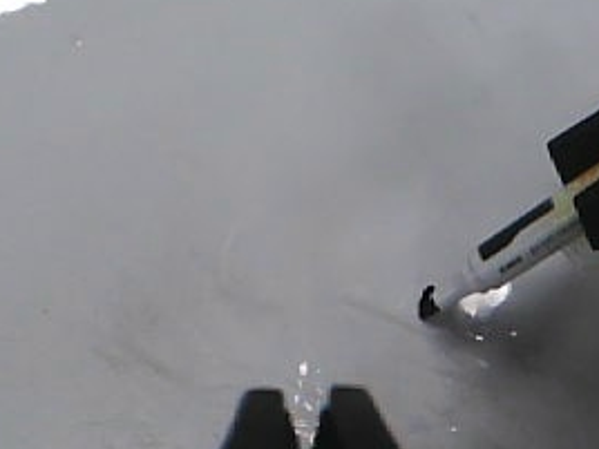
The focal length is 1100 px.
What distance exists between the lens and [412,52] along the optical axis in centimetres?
41.0

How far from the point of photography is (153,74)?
0.353 meters

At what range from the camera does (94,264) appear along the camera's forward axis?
325 mm

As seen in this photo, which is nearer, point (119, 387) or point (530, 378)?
point (119, 387)

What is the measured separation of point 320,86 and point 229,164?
0.166 feet

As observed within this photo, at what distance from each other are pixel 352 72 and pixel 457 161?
5.1 cm

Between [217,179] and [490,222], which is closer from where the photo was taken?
[217,179]

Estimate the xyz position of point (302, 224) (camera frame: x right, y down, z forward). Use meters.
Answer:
(0.001, 0.000, 0.363)

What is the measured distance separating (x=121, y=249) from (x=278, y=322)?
0.055 metres

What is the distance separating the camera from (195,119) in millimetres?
355

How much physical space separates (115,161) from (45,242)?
34mm

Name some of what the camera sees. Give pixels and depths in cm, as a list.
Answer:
- marker (546, 246): 35.2 cm

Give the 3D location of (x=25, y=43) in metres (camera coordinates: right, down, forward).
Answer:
(-0.083, -0.055, 0.334)

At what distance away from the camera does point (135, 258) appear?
0.332 metres

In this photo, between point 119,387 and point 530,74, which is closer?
point 119,387

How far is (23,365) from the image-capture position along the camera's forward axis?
1.005 feet

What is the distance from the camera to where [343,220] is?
37.2cm

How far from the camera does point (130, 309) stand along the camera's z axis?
32.6 cm
